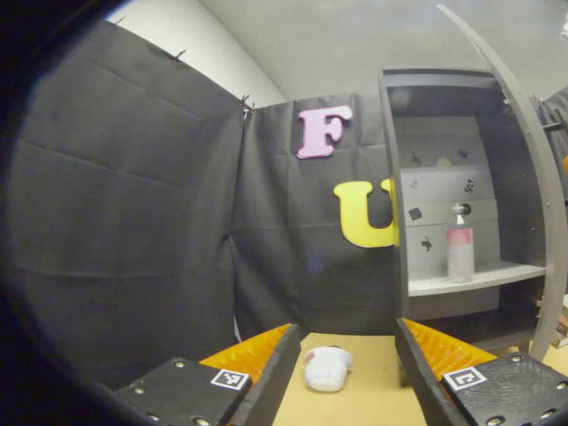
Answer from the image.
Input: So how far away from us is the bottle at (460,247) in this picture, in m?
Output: Approximately 0.397 m.
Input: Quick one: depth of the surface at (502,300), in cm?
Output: 45.3 cm, roughly.
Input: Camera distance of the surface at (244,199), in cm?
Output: The surface at (244,199) sits about 122.7 cm away.
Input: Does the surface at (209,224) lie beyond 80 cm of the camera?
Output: yep
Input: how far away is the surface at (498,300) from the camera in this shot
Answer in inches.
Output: Depth: 19.1 in.
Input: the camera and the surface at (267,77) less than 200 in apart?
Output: yep
